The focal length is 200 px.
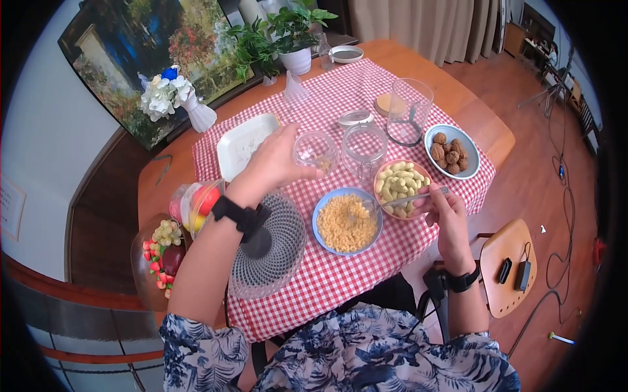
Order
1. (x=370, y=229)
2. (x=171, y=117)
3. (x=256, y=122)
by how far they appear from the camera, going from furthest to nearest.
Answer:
(x=171, y=117), (x=256, y=122), (x=370, y=229)

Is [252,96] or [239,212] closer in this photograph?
[239,212]

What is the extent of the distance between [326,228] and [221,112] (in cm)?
66.3

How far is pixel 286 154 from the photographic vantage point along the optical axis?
29.6 cm

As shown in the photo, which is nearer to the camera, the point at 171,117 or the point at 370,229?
the point at 370,229

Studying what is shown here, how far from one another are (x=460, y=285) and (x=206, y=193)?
54.5 cm

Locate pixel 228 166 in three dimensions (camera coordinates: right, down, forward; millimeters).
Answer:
(-211, -71, 534)

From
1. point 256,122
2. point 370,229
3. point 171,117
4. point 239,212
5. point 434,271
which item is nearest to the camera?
point 239,212

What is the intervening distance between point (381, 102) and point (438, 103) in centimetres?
26.0

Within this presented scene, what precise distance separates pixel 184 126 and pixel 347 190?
0.73 meters

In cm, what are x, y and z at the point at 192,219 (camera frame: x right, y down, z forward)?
(-25.4, 6.3, 40.5)

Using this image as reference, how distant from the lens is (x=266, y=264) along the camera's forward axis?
40.3 centimetres

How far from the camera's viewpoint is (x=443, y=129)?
412mm

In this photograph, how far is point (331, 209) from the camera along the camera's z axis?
42.3 centimetres

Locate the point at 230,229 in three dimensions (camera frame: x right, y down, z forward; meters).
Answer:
(-0.094, 0.048, 0.243)

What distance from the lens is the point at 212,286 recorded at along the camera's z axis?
0.24 metres

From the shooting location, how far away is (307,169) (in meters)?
0.33

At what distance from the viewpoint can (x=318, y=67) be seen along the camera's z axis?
0.70m

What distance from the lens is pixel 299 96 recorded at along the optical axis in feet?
2.08

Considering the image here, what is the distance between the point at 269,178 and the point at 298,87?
0.52 m

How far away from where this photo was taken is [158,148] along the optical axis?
2.402 feet

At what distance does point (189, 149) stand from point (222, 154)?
21.9cm

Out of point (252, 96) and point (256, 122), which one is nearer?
point (256, 122)
